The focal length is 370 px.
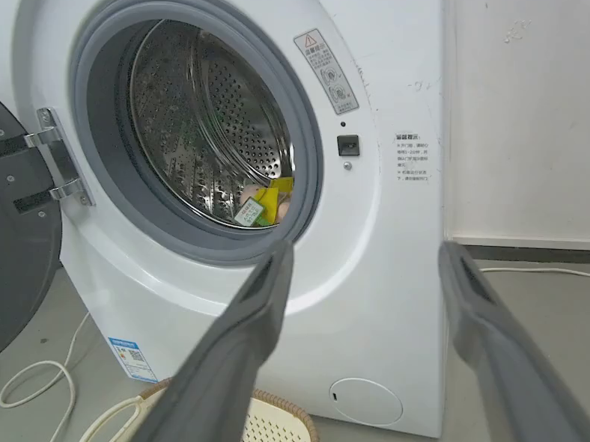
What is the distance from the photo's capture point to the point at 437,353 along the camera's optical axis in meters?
0.43

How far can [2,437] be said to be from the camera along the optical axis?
0.76m

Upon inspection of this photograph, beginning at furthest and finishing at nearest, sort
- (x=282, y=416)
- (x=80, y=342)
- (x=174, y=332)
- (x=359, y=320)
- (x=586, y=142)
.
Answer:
(x=80, y=342) → (x=586, y=142) → (x=174, y=332) → (x=282, y=416) → (x=359, y=320)

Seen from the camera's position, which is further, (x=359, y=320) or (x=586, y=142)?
(x=586, y=142)

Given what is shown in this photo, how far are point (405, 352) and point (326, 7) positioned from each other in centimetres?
39.7

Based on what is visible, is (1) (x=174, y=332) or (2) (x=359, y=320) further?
(1) (x=174, y=332)

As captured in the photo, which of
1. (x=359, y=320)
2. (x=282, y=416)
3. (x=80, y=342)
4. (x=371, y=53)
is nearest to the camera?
(x=371, y=53)

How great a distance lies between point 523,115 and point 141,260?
2.595 feet

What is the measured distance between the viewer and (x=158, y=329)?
646 mm

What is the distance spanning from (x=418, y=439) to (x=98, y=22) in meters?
0.71

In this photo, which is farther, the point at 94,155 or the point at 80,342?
the point at 80,342

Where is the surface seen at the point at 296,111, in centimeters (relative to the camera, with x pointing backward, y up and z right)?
(-38.2, 11.2, 0.2)

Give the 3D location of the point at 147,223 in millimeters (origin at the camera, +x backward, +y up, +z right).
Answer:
(-561, -3, -208)

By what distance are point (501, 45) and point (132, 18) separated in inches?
26.08

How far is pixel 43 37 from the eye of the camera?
478mm

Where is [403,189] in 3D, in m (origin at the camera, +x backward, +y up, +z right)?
(-0.354, 0.032, 0.108)

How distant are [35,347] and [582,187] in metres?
1.37

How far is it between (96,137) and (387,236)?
403mm

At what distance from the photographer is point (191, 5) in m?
0.38

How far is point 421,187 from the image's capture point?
34.5cm

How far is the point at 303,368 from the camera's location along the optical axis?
54.9 centimetres

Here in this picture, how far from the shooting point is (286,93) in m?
0.38

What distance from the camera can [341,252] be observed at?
440 mm
